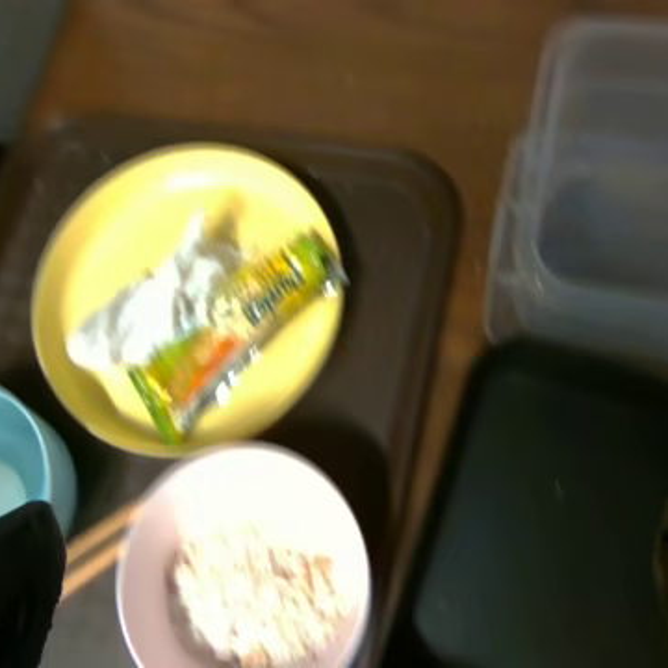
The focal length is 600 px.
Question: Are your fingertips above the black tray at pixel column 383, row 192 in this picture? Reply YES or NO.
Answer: NO.

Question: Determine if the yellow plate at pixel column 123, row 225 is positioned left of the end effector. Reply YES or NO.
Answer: YES

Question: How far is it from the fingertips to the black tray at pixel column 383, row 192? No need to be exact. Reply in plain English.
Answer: From the fingertips, the distance to the black tray at pixel column 383, row 192 comes to 12 in.

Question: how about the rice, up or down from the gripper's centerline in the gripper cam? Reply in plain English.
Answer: To line up on the rice, the camera view shows the gripper should go down.

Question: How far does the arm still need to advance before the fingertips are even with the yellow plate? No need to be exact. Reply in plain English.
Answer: For the fingertips to be even with the yellow plate, the arm must advance 12 in.

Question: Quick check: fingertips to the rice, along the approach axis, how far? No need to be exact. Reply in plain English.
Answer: To be level with the rice, the gripper must still advance 6 in.

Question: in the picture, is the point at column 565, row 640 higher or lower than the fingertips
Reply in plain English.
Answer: In the picture, the point at column 565, row 640 appears lower than the fingertips.

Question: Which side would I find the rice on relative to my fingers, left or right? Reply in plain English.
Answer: Aligning the TCP with the rice requires a shift to the left.

